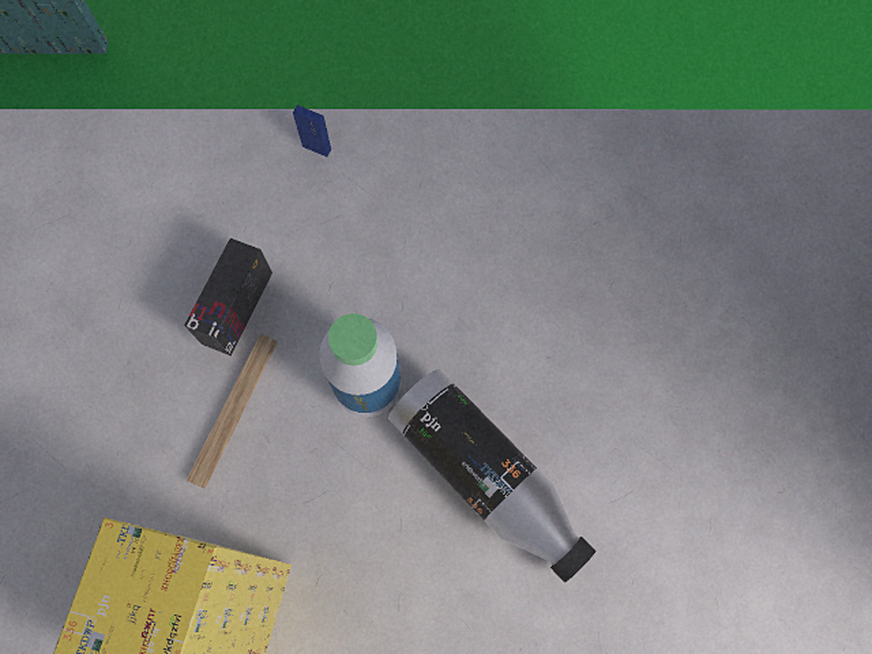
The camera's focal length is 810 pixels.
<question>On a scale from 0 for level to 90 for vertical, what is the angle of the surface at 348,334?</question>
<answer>0 degrees.</answer>
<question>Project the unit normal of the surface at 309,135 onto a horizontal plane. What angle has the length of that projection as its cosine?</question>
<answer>0 degrees.</answer>
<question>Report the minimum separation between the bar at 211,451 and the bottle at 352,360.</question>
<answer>52 millimeters.</answer>
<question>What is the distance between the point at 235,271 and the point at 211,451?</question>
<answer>132 millimeters.</answer>
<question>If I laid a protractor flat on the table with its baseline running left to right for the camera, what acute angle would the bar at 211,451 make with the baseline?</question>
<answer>68 degrees.</answer>
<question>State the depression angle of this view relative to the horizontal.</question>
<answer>71 degrees.</answer>
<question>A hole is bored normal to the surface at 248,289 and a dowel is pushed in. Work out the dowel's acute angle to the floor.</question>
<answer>1 degree.</answer>
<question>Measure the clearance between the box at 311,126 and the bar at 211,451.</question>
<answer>162 millimeters.</answer>
